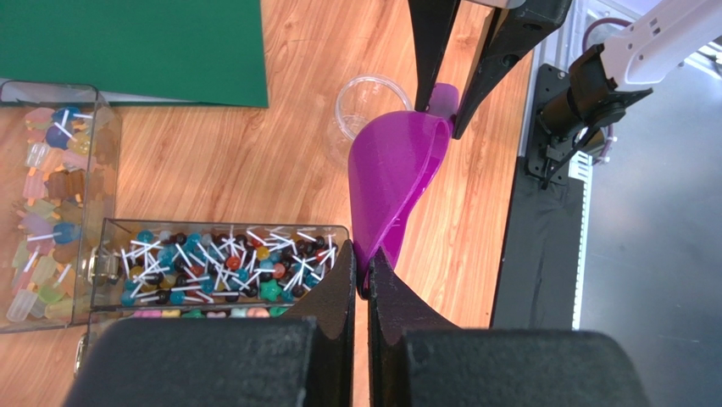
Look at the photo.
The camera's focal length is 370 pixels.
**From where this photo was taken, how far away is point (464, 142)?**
Its depth is about 52.4 cm.

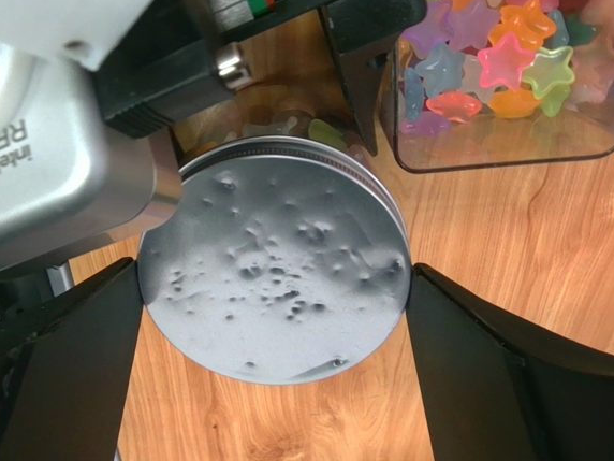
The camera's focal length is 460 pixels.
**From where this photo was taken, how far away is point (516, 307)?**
Its depth is about 27.5 cm.

